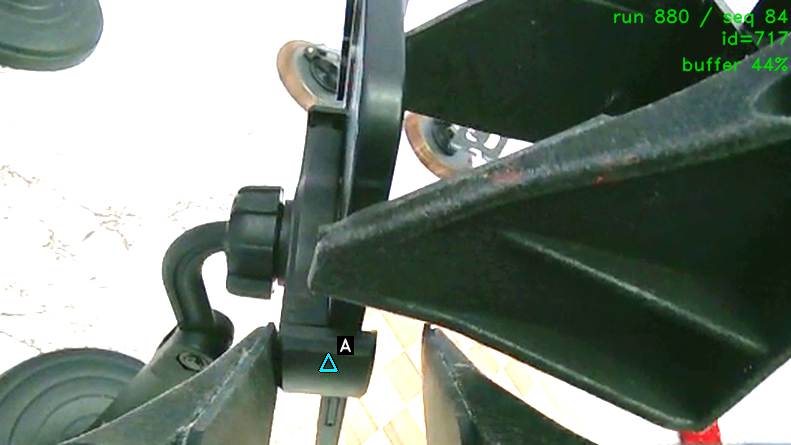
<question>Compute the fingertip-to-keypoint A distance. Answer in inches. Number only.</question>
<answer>0.5</answer>
